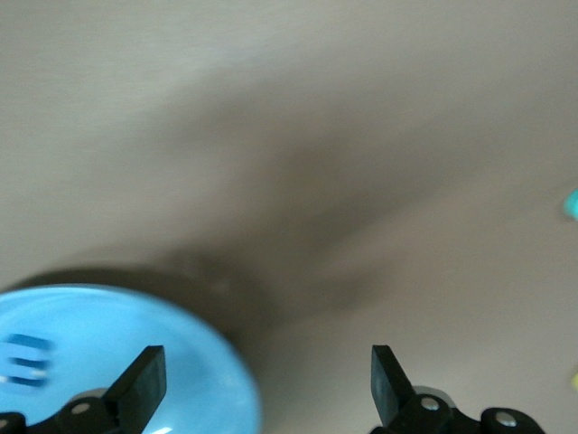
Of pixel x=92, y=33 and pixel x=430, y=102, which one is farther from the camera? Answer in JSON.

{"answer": "pixel x=430, y=102"}

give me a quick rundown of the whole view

A round blue plate-like object is partly in view at the lower left, with two black gripper fingers along the bottom edge. The rest is mostly a bare greyish-beige surface with a soft dark shadow across it. Small bits of something teal and something yellow just show at the right edge.

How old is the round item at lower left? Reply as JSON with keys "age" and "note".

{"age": null, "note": "can't tell age from a photo"}

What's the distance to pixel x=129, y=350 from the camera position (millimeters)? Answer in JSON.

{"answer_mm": 215}

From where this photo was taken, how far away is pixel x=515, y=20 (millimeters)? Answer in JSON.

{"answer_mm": 189}

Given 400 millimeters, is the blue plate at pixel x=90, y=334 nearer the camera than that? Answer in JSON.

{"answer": true}

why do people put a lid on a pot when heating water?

It keeps heat and steam in, so the water boils sooner.

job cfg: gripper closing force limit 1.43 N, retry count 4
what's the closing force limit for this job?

1.43 N

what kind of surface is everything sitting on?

plain, smooth greyish-beige surface

